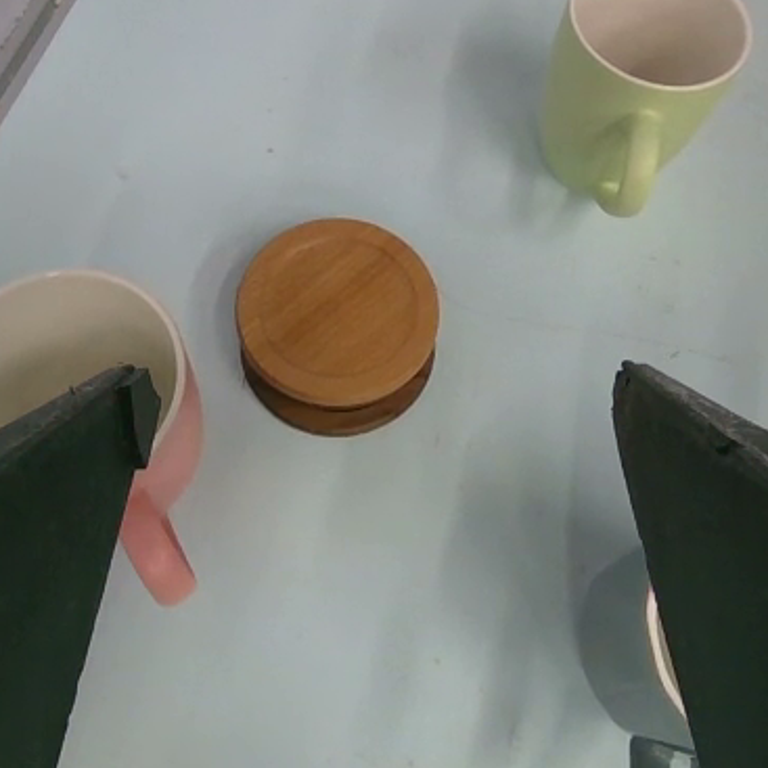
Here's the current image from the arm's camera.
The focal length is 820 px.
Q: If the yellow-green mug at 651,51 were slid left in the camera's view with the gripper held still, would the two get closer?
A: yes
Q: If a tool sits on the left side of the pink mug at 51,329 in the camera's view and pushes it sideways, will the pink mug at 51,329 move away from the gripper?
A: no
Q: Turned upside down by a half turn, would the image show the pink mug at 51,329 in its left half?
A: no
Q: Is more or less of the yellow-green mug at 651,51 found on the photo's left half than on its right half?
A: less
